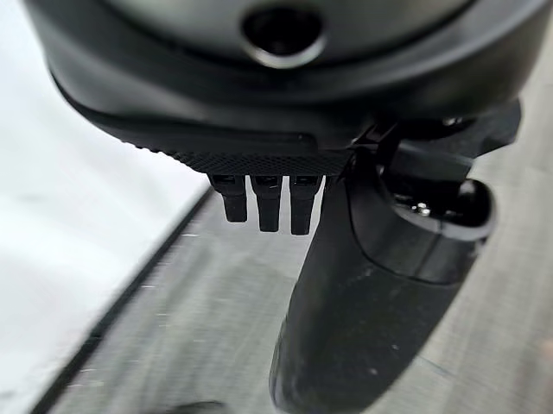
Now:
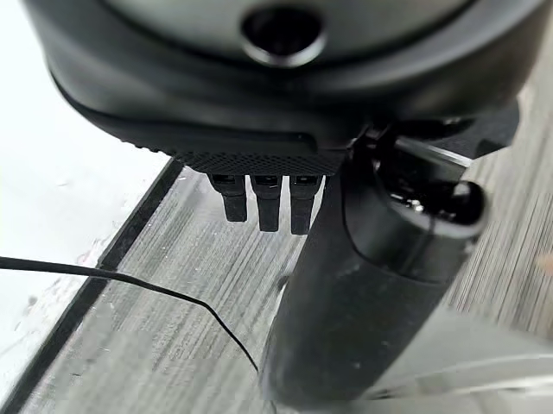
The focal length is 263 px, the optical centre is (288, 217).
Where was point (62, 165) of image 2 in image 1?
[84, 247]
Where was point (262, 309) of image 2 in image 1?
hidden
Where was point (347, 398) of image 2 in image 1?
on the gripper
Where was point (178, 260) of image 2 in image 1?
[194, 335]
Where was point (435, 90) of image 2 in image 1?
on the gripper
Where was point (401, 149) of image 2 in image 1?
on the gripper
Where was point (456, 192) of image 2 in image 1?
on the gripper
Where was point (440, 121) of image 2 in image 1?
on the gripper
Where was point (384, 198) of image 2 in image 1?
on the gripper
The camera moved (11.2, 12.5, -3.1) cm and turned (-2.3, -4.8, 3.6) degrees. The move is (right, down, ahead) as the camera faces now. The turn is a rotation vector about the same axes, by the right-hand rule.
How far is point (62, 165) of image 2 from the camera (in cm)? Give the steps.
Same point in image 1: (84, 247)
Lens distortion: small
Without the rotation = (84, 247) rotated by (2.3, 4.8, -3.6) degrees = (120, 246)
Parallax in y = 246 − 165 = 81 px
Pixels from centre = 246 − 217 = 29 px
Depth = (focal length × move down − pixels from centre × move ahead) ÷ parallax = (263 × 12.5 − 29 × (-3.1)) ÷ 81 = (3287.5 − (-89.9)) ÷ 81 = 3377.4 ÷ 81 = 41.7 cm
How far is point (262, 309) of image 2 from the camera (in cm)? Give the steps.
Same point in image 1: hidden, so can't triangulate
Depth by eye ≈ 54.3 cm
